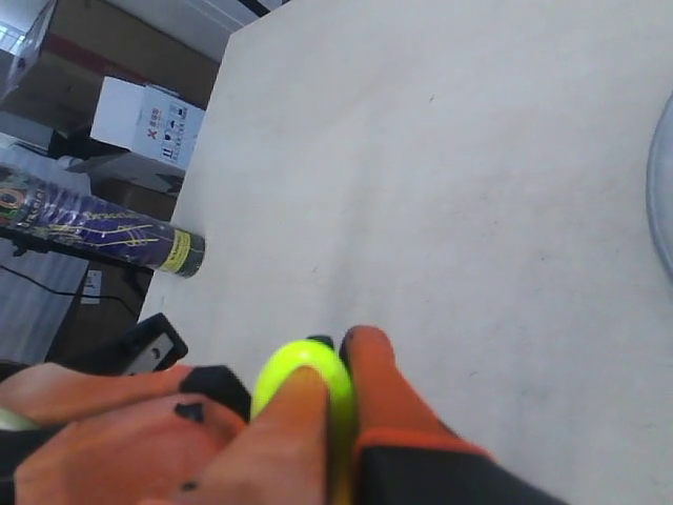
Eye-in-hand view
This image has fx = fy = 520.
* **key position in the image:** No key in view
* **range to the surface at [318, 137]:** 0.602 meters
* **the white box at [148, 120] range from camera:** 1.622 meters
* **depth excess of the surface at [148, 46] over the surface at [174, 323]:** 1.134 meters
